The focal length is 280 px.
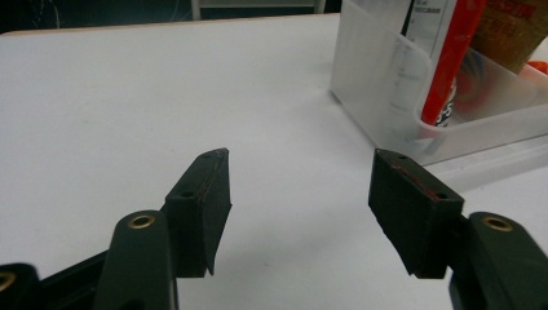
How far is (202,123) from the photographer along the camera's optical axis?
0.803 ft

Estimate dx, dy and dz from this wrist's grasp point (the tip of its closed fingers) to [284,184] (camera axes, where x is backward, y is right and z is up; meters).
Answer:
(-0.094, -0.002, -0.014)

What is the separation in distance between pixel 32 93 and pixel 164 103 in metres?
0.118

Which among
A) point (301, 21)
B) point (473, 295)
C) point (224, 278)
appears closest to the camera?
point (473, 295)

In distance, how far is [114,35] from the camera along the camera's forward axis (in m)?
0.340

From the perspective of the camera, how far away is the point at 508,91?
0.228 metres

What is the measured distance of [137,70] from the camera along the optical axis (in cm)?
29.3

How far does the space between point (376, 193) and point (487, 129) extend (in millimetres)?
176

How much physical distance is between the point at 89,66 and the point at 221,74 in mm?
136

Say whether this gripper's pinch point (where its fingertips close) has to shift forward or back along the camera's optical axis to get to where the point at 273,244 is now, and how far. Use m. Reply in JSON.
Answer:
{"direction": "forward", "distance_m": 0.061}

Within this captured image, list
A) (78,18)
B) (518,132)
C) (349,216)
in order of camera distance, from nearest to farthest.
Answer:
1. (349,216)
2. (518,132)
3. (78,18)

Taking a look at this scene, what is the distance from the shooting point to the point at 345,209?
19.7cm

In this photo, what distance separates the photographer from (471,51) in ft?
0.813

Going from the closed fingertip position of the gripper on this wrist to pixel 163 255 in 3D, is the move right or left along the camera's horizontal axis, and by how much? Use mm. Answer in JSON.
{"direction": "left", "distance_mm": 32}

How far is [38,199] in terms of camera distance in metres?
0.181

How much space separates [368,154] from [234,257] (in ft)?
0.461

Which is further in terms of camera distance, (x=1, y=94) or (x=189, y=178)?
(x=1, y=94)

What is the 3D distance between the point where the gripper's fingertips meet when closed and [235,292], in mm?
84

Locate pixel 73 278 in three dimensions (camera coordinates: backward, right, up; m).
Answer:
(-0.060, -0.044, -0.027)

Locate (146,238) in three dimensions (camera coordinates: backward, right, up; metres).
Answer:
(-0.061, -0.028, -0.018)

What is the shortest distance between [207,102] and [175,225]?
0.689 ft

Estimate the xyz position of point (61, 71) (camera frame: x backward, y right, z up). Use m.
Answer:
(-0.279, -0.214, 0.084)

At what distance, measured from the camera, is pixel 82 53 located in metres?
0.305

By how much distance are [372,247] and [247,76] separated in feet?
0.690

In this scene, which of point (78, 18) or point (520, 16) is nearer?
point (520, 16)

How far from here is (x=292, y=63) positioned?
332mm

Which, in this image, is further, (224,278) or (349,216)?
(349,216)
